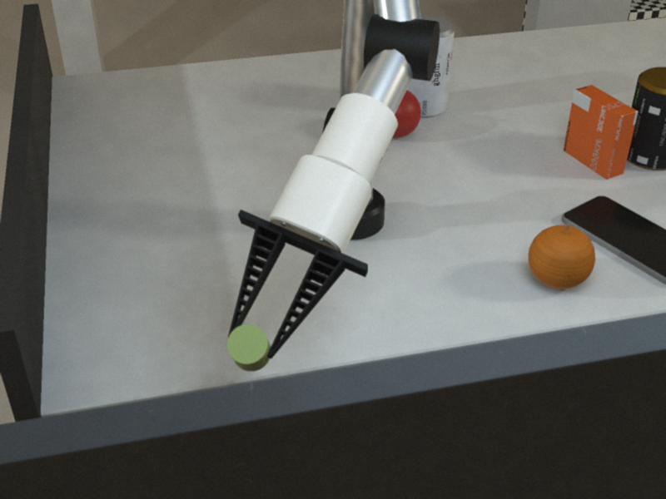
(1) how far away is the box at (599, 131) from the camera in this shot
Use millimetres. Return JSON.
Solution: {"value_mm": 1084}
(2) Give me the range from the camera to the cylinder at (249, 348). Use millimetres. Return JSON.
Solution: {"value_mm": 706}
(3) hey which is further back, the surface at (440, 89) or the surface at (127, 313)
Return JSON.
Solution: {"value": "surface at (440, 89)"}
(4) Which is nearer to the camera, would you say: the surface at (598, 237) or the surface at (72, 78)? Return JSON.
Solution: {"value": "surface at (598, 237)"}
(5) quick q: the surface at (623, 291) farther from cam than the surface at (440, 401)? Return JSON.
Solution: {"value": true}
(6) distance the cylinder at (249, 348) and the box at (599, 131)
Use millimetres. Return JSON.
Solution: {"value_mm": 587}
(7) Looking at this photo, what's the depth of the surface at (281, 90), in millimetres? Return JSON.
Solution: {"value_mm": 1291}
